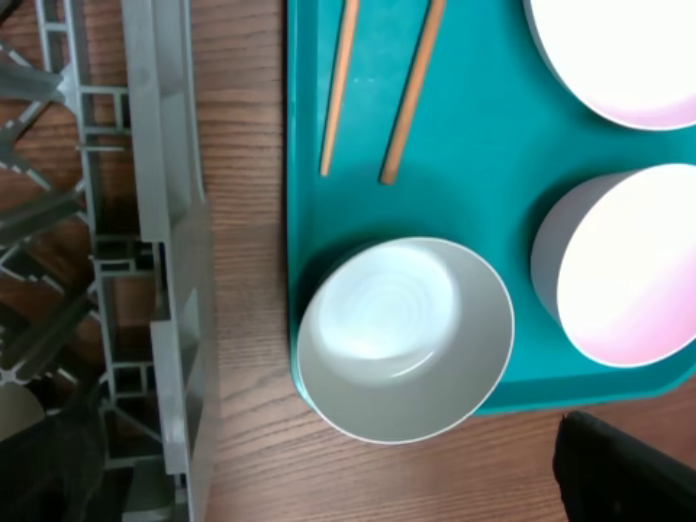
Query: Tell me how far into the scene the point at x=270, y=293 sits, measured from the camera.
(A) 34.5 inches (B) 23.5 inches (C) 16.1 inches (D) 11.0 inches
Result: (D) 11.0 inches
Query: dist the point at x=469, y=121 to the point at x=270, y=293?
(A) 6.0 inches (B) 9.6 inches
Result: (A) 6.0 inches
Query: camera to the point at x=469, y=121 distance pls
(A) 10.7 inches (B) 15.4 inches (C) 7.3 inches
Result: (A) 10.7 inches
